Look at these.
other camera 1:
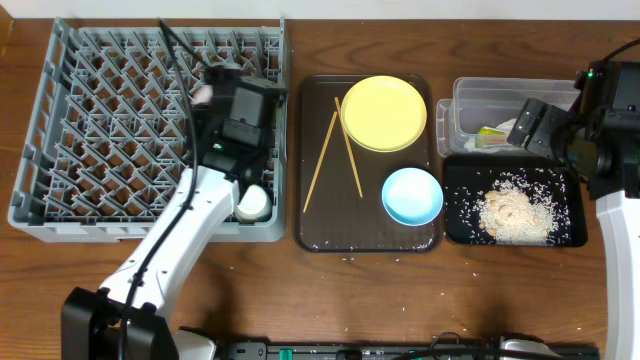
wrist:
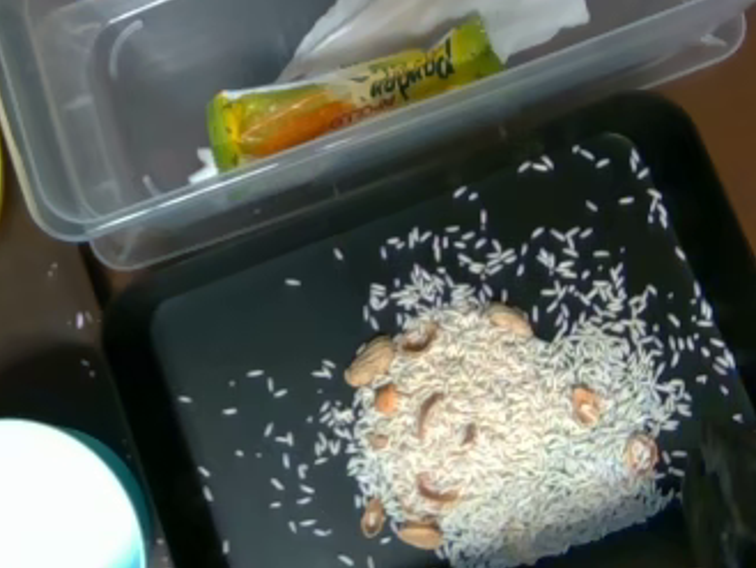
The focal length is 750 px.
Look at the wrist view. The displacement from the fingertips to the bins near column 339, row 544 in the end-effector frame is 0.013 m to the right, 0.207 m down and 0.171 m forward.
